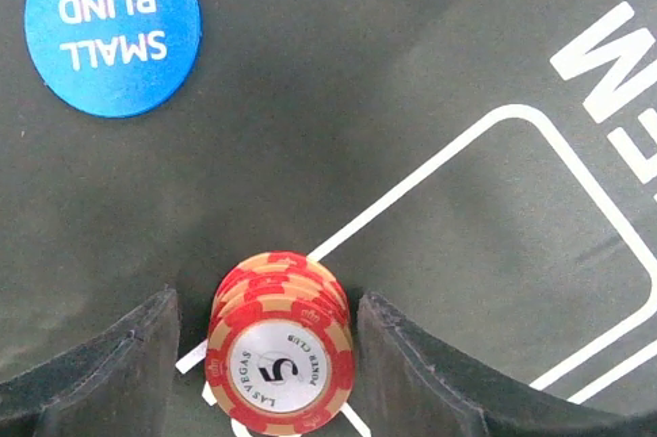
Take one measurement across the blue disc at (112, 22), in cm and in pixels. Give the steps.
Real span ≈ 4.9 cm
Edge pixels: (25, 22), (201, 22)
Span in pixels = 201 - 25 = 176 px
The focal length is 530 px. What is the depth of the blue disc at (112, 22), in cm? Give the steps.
Depth = focal length × real span / span in pixels = 530 × 4.9 / 176 = 14.8 cm
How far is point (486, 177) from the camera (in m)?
0.143
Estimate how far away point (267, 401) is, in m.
0.142
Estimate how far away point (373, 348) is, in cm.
12.7
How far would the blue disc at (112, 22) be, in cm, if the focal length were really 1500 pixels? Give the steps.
Depth = focal length × real span / span in pixels = 1500 × 4.9 / 176 = 41.8 cm
